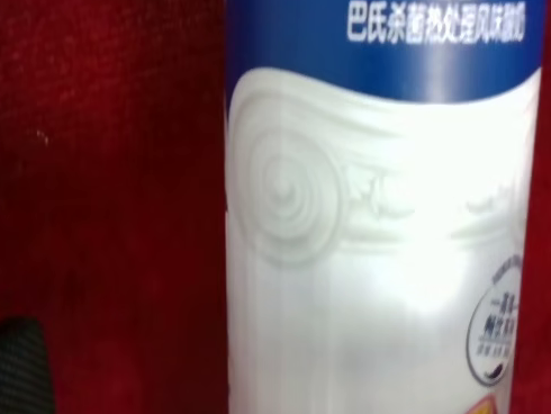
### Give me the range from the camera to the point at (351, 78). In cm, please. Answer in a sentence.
Its depth is about 8.6 centimetres.

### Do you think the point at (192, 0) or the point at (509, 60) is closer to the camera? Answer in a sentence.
The point at (509, 60) is the nearer one.

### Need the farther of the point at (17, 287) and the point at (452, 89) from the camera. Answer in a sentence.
The point at (17, 287) is farther.

